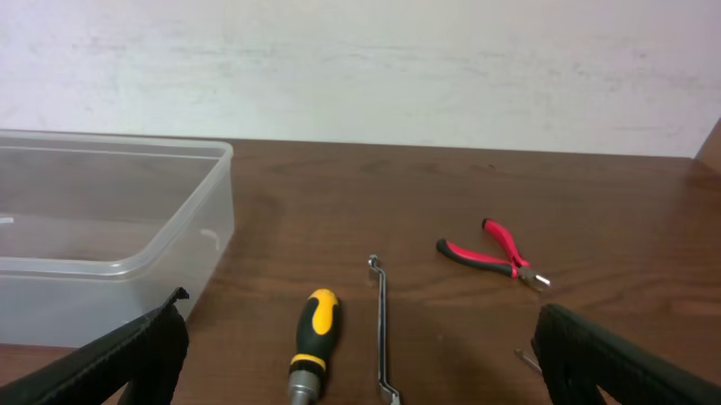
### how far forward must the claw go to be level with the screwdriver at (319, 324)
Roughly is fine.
13 cm more.

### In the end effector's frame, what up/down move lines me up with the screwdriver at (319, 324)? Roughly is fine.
The gripper should go 12 cm down.

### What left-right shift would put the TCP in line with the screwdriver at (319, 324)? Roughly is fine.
For the screwdriver at (319, 324): 3 cm left.

